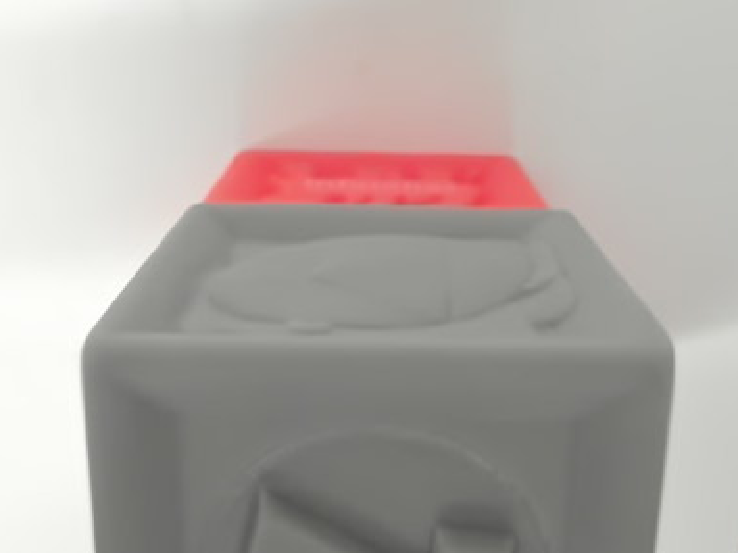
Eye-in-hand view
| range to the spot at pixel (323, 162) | 18 centimeters |
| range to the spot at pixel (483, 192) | 17 centimeters |
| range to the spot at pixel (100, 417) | 9 centimeters |
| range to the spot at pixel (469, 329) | 10 centimeters |
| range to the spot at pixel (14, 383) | 20 centimeters |
